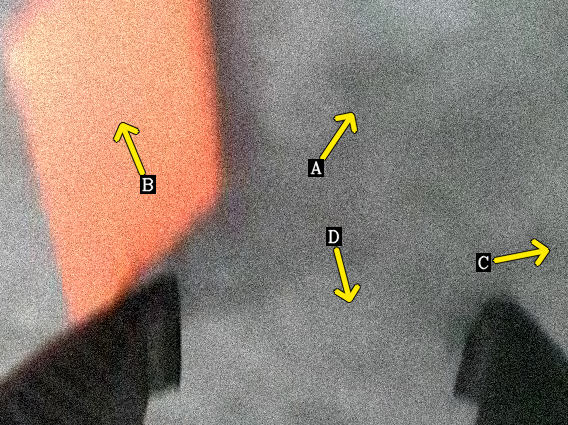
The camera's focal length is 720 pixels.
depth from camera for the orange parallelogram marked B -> It's 10.1 centimeters away.
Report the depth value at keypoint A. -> About 10.5 centimeters from the camera.
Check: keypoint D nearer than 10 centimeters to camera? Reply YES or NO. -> NO
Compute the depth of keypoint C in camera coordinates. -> Around 11.7 centimeters.
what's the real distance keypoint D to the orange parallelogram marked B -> I'd say 4.8 centimeters.
